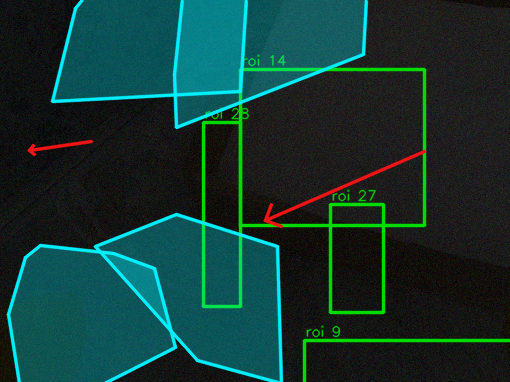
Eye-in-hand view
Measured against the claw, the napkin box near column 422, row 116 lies right.
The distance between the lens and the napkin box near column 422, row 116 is 25 cm.
